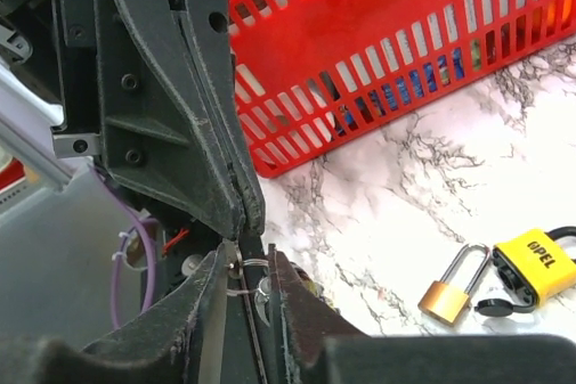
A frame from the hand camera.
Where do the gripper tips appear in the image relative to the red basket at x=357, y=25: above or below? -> Below
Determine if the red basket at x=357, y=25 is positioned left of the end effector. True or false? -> False
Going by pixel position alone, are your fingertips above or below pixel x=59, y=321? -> Above
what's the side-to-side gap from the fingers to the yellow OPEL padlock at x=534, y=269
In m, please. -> Right: 0.192 m
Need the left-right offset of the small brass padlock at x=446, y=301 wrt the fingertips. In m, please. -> Right: 0.144 m
